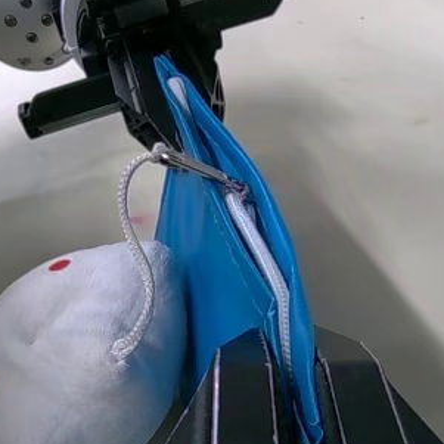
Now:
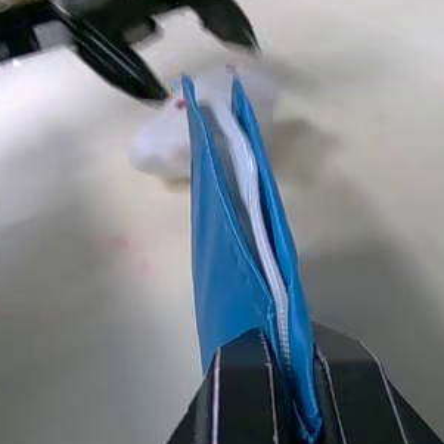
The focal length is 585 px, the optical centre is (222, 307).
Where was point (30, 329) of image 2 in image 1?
hidden
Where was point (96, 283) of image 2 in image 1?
hidden
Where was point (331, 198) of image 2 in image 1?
[368, 201]
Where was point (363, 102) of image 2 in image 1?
[404, 100]
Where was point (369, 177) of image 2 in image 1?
[409, 184]
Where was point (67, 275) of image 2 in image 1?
[76, 247]
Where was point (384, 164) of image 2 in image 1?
[425, 171]
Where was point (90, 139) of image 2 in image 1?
hidden
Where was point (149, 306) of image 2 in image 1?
hidden
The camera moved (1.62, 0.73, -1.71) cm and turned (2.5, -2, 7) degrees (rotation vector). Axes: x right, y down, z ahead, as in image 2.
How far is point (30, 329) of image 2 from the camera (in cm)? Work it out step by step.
Match in image 1: hidden, so can't triangulate
Estimated depth ≈ 24.5 cm
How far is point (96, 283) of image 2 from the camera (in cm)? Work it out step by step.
Match in image 1: hidden, so can't triangulate
Estimated depth ≈ 25.9 cm
